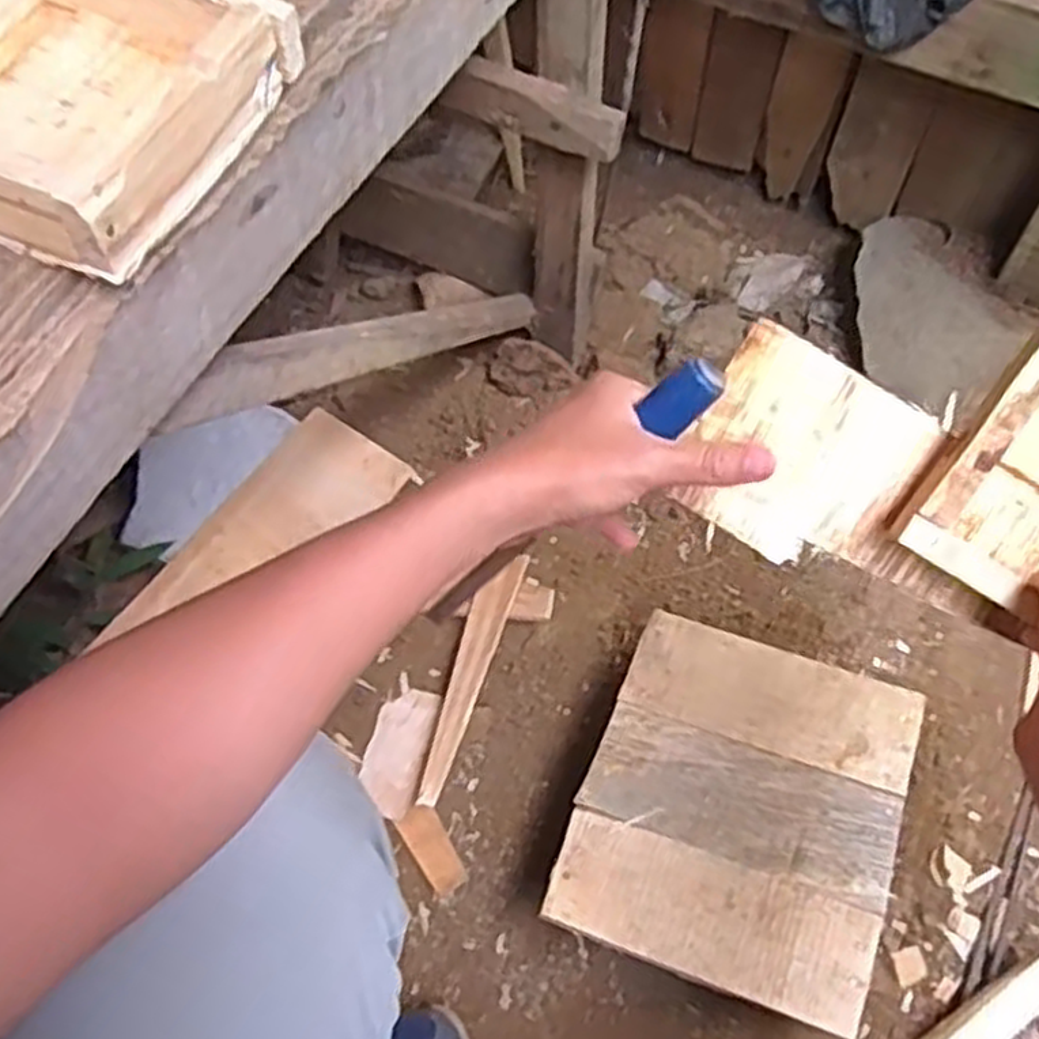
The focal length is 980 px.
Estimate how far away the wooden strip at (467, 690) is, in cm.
95.7
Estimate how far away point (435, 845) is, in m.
0.869
